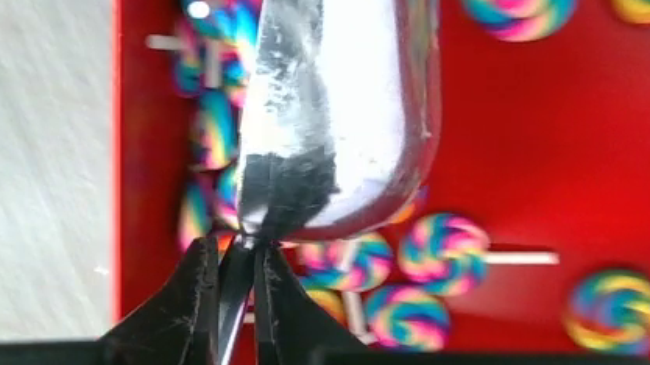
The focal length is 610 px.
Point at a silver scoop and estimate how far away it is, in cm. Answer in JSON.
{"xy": [340, 111], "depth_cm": 12.3}
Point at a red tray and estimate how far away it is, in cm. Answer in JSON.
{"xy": [558, 122], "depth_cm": 16.9}
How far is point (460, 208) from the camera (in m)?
0.184
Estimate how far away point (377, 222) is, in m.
0.132
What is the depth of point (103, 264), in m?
0.244
